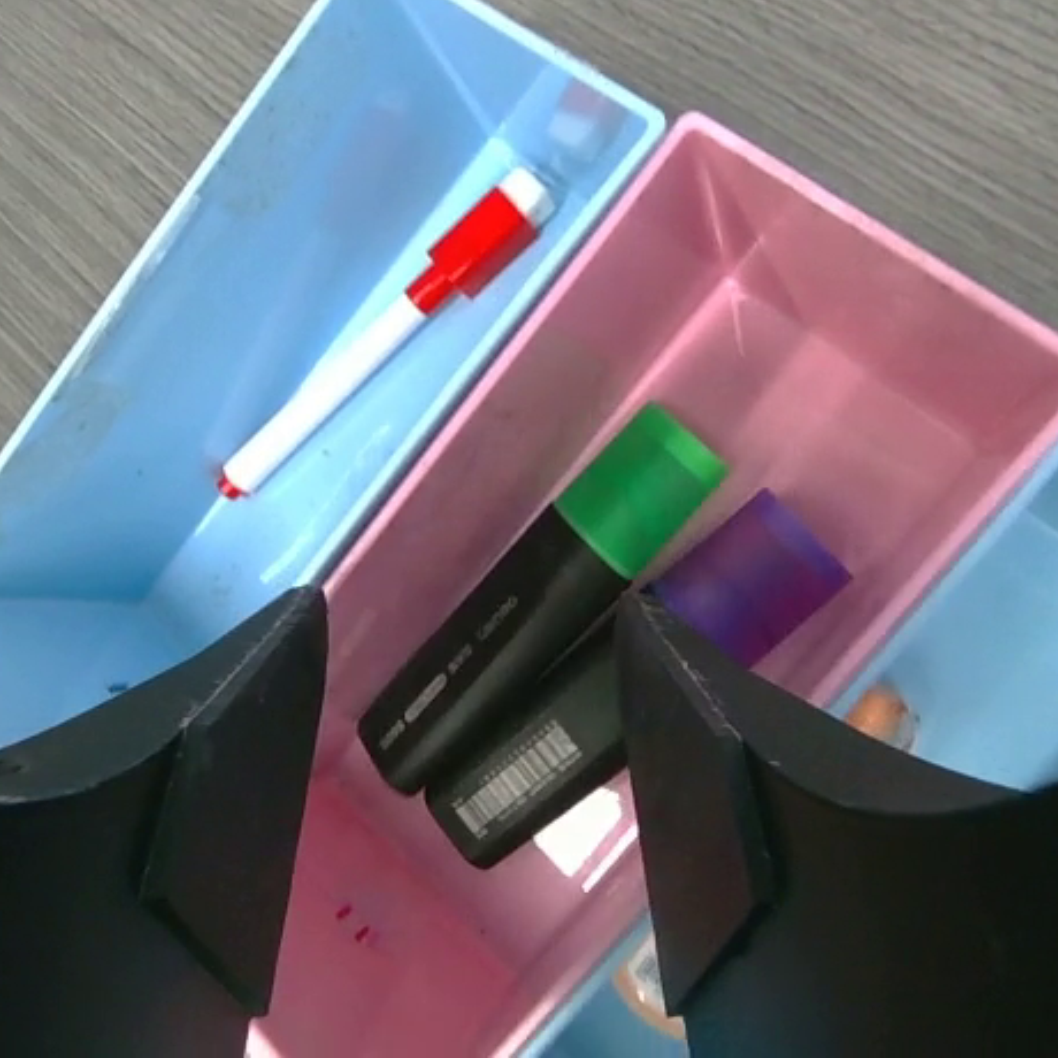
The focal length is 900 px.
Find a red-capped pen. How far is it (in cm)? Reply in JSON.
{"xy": [392, 332], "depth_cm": 22.5}
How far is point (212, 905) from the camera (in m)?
0.090
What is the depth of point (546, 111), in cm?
17.8
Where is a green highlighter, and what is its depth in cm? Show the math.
Location: (550, 589)
Edge pixels: (382, 774), (691, 433)
Span in the image = sqrt((691 - 382)**2 + (774 - 433)**2) = 460 px
Physical span ~ 10.4 cm
Distance = focal length * physical span / span in the image = 900 * 10.4 / 460 = 20.3 cm
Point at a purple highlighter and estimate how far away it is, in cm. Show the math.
Location: (757, 578)
Edge pixels: (708, 538), (792, 633)
Span in the image = sqrt((792 - 708)**2 + (633 - 538)**2) = 127 px
Physical span ~ 2.6 cm
Distance = focal length * physical span / span in the image = 900 * 2.6 / 127 = 18.4 cm
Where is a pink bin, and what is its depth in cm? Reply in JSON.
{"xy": [895, 320], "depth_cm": 15.8}
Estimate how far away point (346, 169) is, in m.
0.201
